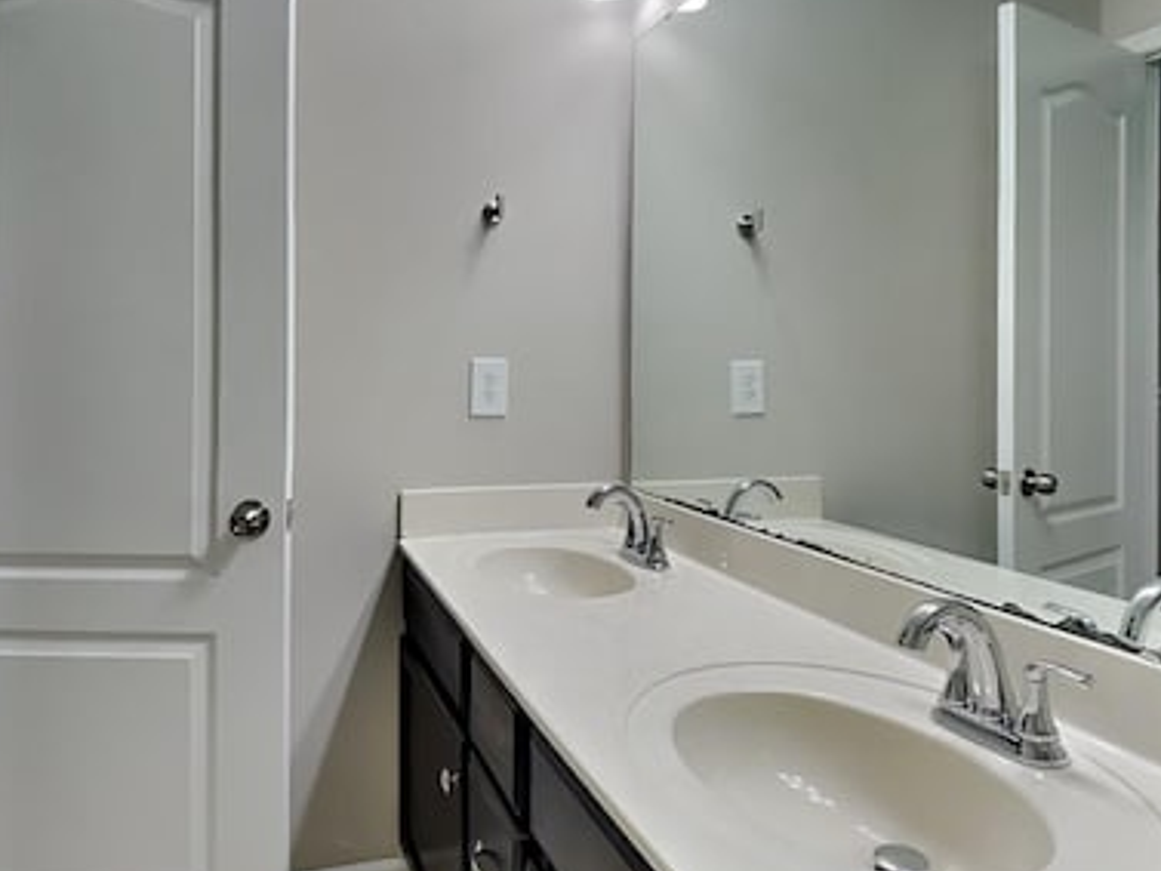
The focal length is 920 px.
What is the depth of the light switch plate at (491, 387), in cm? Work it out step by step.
Endpoints: (489, 356), (489, 419)
Physical size ≈ 14.5 cm
Apparent size = 419 - 356 = 63 px
Distance = focal length · physical size / apparent size = 920 · 14.5 / 63 = 211.7 cm
